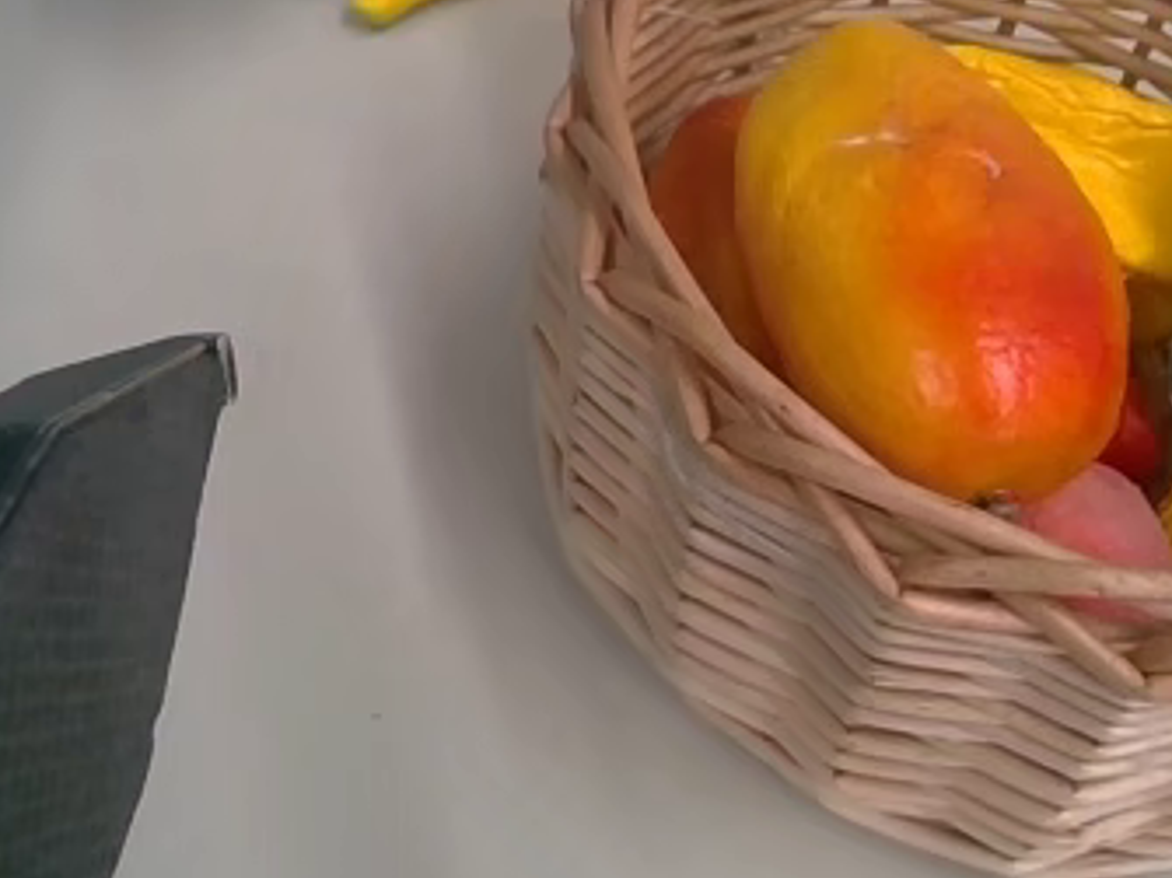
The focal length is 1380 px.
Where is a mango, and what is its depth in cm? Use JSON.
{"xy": [925, 250], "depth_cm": 21.5}
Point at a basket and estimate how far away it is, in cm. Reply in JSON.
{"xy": [879, 634], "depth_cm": 19.7}
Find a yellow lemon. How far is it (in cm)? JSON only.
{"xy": [1128, 145], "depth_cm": 29.0}
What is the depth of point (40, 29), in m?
0.370
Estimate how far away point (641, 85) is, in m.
0.263
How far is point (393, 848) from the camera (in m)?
0.244
